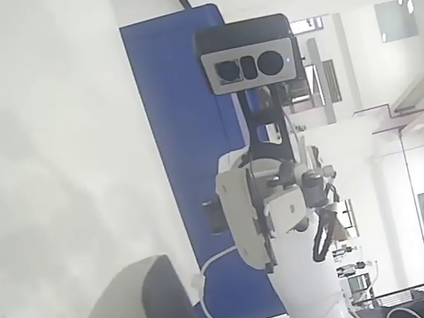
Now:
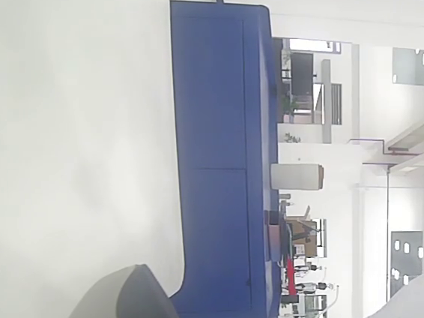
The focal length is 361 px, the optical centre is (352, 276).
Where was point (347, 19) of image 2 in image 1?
out of view
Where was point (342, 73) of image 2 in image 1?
[330, 47]
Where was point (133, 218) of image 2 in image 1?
[132, 240]
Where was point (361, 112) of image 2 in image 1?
[359, 82]
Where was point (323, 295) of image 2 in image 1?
[365, 273]
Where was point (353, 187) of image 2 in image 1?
[368, 160]
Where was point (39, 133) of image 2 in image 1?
[9, 184]
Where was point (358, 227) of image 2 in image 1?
[383, 198]
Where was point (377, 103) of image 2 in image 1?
[371, 68]
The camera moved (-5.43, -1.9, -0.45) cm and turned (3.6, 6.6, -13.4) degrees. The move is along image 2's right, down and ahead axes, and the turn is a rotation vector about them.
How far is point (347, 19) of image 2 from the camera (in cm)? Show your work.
Match in image 1: out of view, so can't triangulate
Depth ≈ 426.8 cm
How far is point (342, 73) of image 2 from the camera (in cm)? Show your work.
Match in image 1: (330, 47)
Lens distortion: too large to triangulate
Depth ≈ 684.9 cm
